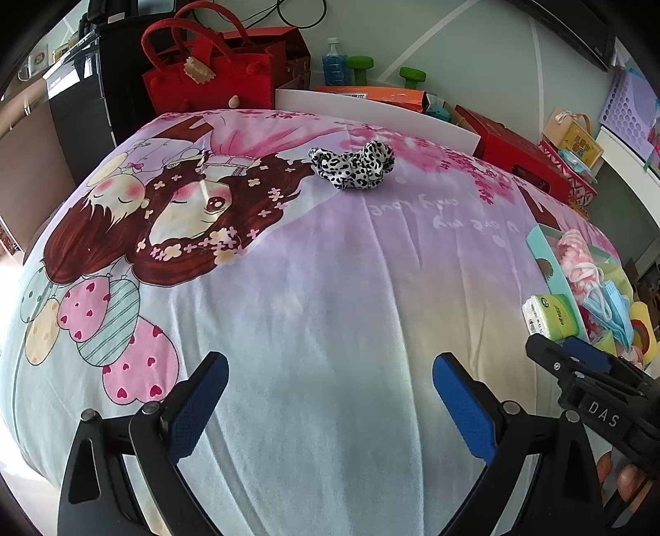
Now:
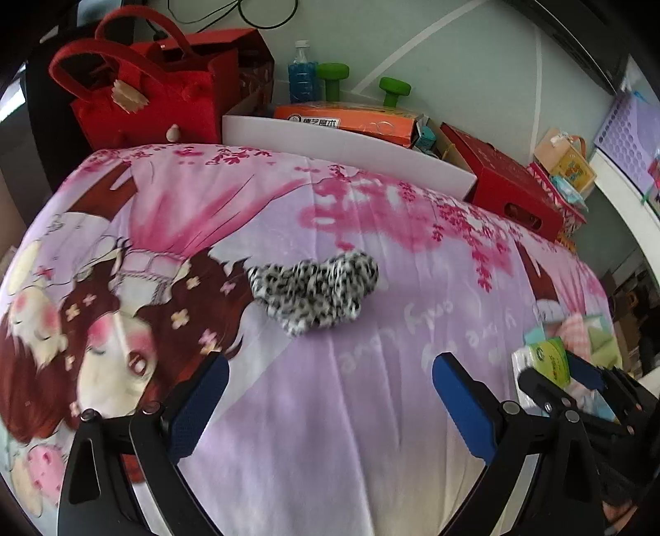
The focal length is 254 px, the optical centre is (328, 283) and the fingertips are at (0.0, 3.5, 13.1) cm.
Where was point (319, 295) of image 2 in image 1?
[355, 165]
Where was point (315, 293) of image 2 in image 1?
[352, 165]
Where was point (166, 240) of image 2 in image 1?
[242, 150]
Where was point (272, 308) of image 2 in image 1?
[322, 169]
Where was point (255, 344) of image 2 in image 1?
[309, 194]
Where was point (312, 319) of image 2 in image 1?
[350, 173]
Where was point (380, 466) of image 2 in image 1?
[406, 279]
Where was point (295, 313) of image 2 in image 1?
[338, 171]
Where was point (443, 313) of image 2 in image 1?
[450, 204]
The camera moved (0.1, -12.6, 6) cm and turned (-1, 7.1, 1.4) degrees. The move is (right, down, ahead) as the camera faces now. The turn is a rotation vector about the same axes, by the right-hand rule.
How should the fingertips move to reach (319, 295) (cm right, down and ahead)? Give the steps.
Same point in image 1: (355, 165)
Lens distortion: too large to triangulate
Depth by eye ≈ 16.3 cm
Right of the camera = (x - centre x) * depth / focal length = (319 - 328) * 16.3 / 254 = -0.6 cm
Down from the camera = (y - centre y) * depth / focal length = (295 - 283) * 16.3 / 254 = 0.8 cm
Offset = (right, down, depth) - fingertips = (-0.6, 0.8, 16.3) - (0.0, 3.5, 13.1) = (-0.6, -2.7, 3.2) cm
Between the fingers? no
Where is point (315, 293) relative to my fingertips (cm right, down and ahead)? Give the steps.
Same point in image 1: (352, 165)
Lens distortion: too large to triangulate
Depth by eye ≈ 16.4 cm
Right of the camera = (x - centre x) * depth / focal length = (315 - 328) * 16.4 / 254 = -0.8 cm
Down from the camera = (y - centre y) * depth / focal length = (293 - 283) * 16.4 / 254 = 0.6 cm
Offset = (right, down, depth) - fingertips = (-0.8, 0.6, 16.4) - (0.0, 3.5, 13.1) = (-0.8, -2.9, 3.3) cm
Between the fingers? no
